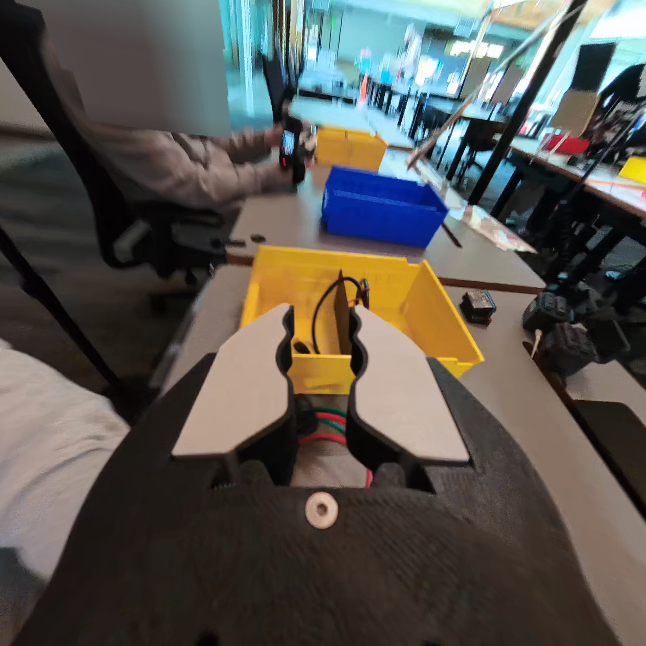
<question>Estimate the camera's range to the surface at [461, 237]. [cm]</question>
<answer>79.4</answer>
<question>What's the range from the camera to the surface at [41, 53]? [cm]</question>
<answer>54.0</answer>
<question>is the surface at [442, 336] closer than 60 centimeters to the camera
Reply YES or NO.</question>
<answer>YES.</answer>
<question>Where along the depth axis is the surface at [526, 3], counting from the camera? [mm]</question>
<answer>4179</answer>
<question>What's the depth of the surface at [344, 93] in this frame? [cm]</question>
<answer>286.0</answer>
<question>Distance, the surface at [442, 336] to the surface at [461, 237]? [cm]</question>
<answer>53.9</answer>
